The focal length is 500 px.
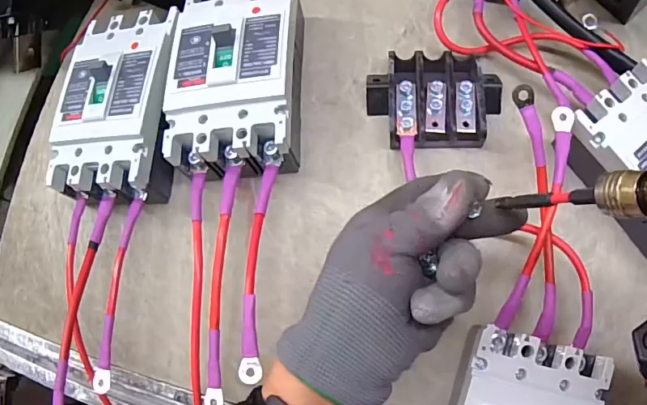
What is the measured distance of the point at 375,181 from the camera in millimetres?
380

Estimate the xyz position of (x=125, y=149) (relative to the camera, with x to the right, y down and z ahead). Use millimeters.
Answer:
(-149, -42, 350)

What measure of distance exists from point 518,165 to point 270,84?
0.643 feet

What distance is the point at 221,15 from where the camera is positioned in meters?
0.366

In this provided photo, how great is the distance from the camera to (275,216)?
0.387 m

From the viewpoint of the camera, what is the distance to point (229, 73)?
34.4cm

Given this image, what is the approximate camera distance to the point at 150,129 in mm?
358

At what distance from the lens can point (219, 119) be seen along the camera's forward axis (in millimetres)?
347

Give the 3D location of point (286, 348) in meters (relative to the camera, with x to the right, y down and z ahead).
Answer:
(-0.021, 0.073, 0.248)

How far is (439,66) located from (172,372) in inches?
12.67

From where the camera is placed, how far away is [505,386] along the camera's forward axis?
267 mm

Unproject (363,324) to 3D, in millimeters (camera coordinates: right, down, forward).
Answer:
(19, 60, 239)

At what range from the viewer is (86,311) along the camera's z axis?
394 mm

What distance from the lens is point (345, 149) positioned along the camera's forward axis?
39.1cm
